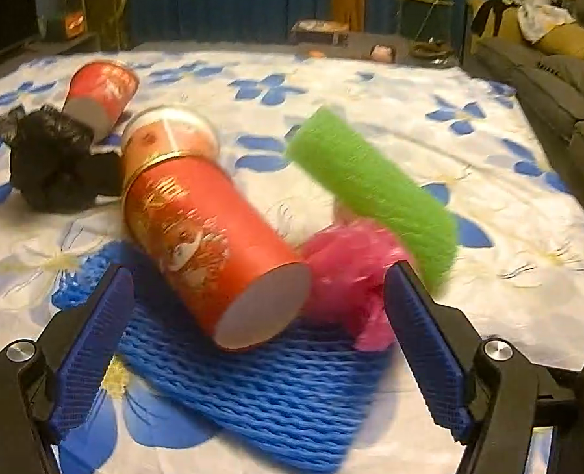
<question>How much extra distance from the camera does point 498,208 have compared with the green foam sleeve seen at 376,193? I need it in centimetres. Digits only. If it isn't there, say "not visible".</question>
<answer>8.5</answer>
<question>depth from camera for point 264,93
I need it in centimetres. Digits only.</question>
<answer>44.4</answer>
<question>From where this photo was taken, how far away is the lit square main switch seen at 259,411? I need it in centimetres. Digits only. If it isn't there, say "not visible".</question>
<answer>not visible</answer>
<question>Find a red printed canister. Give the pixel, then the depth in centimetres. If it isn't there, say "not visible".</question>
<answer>206,237, 15.7 centimeters</answer>
